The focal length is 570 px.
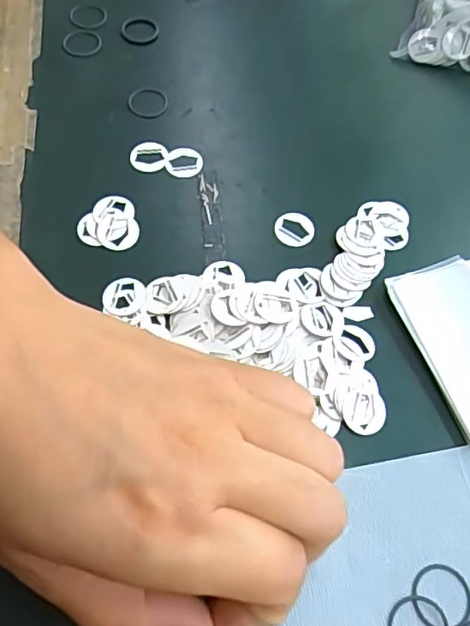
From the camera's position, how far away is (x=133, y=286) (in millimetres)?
245

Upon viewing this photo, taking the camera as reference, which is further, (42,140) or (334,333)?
(42,140)

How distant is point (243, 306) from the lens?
0.764ft

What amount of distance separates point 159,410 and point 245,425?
2.7cm

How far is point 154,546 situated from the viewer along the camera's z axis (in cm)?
14.0

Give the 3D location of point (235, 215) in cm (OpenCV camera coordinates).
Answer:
(0.0, -4.6, 26.5)

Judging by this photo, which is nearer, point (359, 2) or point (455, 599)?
point (455, 599)

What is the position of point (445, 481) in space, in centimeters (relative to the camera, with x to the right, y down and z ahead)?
(7.9, 6.3, 21.5)

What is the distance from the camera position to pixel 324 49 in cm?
35.2

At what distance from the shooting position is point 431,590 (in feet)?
0.651

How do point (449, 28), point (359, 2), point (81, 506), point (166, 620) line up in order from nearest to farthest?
1. point (81, 506)
2. point (166, 620)
3. point (449, 28)
4. point (359, 2)

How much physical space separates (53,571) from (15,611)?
0.046 m

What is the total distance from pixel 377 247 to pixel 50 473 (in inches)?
6.83

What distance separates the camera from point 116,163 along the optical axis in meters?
0.272

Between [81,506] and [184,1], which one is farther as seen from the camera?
[184,1]

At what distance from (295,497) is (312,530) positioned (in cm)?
1.2

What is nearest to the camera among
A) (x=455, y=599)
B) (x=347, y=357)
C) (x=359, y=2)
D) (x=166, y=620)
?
(x=166, y=620)

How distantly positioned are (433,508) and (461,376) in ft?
0.176

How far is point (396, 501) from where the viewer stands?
0.694 ft

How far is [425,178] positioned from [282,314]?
210mm

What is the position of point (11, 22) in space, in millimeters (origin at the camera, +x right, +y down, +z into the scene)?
(-123, -160, 310)

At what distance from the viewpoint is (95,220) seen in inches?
10.13

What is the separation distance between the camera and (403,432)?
223 mm
